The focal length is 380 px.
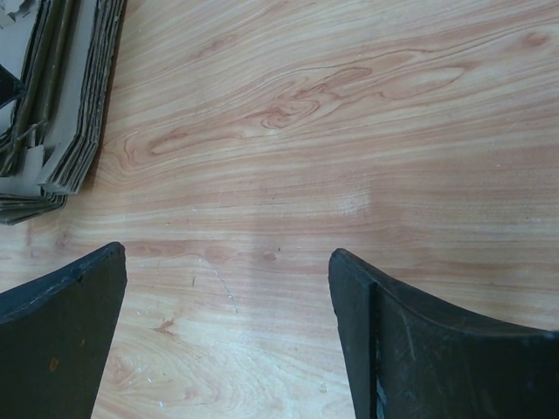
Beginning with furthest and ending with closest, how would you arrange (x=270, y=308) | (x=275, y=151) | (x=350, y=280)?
(x=275, y=151) > (x=270, y=308) > (x=350, y=280)

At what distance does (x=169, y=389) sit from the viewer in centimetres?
27.7

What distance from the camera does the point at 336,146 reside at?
24.0 cm

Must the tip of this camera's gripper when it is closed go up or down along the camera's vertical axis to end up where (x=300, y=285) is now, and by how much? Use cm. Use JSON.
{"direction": "down", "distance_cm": 3.0}

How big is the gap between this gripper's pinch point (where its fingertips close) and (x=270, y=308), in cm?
10.8

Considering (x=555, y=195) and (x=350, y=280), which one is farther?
(x=555, y=195)

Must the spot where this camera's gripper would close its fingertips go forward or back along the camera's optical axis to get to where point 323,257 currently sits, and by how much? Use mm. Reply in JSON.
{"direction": "forward", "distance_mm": 83}

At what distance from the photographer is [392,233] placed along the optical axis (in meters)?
0.212

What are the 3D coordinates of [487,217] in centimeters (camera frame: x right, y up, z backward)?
(10.0, -0.4, -19.0)

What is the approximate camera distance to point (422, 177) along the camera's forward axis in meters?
0.210

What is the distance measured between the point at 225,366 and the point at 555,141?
0.225 meters

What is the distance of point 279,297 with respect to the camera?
242 millimetres

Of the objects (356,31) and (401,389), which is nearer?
(401,389)

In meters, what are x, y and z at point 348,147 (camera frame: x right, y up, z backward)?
(0.042, 0.038, -0.235)

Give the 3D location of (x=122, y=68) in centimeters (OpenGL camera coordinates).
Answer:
(-17.2, 15.4, -39.2)

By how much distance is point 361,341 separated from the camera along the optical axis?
0.110 metres

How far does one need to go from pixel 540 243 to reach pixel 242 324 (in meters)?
0.172

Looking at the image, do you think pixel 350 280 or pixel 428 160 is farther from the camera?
pixel 428 160

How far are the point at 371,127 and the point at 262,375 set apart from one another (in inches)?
6.62

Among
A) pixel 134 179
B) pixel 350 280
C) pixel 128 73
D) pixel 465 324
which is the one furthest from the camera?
pixel 128 73

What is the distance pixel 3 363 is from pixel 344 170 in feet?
0.650

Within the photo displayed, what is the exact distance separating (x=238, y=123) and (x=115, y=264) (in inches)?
7.15

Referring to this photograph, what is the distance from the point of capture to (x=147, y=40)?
37.6cm

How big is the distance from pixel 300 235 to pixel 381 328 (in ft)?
0.485

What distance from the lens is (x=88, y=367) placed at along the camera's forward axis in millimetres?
107

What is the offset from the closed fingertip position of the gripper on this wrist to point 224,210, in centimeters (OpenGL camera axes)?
(-2.0, 1.6, -13.1)

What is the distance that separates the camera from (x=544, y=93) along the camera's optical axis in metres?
0.188
